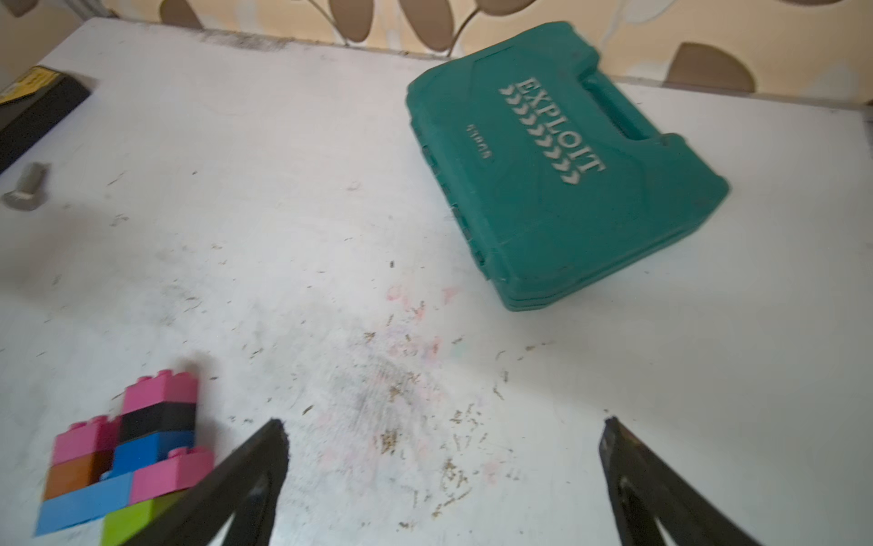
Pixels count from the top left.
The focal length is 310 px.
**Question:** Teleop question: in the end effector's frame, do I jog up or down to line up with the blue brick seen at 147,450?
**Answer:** Down.

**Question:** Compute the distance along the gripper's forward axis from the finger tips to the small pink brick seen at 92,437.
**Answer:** 87 mm.

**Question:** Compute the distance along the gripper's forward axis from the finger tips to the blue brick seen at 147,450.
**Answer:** 78 mm.

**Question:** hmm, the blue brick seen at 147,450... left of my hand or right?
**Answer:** Left.

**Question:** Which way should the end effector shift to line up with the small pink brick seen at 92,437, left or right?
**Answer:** Left.

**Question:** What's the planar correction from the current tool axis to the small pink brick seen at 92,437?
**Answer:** Left: 266 mm, then down: 121 mm.

